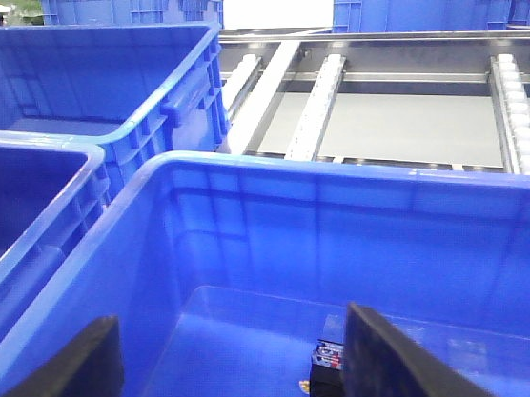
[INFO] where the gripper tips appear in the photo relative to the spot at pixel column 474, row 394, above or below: Above.
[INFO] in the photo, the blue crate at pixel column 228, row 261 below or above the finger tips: Above.
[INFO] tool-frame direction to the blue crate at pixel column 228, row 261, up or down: Down.
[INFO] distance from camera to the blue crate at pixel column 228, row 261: 433 mm.
